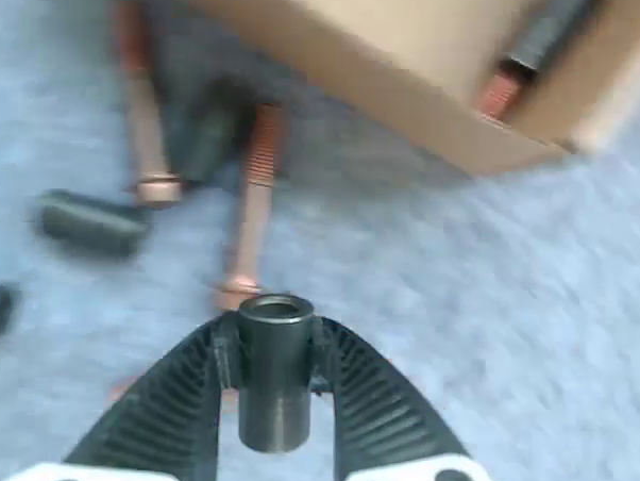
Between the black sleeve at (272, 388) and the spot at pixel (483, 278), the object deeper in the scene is the spot at pixel (483, 278).
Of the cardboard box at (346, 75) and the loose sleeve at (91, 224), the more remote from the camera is the loose sleeve.
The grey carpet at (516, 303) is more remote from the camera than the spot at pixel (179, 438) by 0.095 meters.
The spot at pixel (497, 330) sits 0.180 meters from the camera.
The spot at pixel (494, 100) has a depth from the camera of 0.173 meters.
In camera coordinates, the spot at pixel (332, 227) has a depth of 0.177 meters.
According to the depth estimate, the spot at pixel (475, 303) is 0.179 meters from the camera.
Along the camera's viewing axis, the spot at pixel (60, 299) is 0.177 meters out.
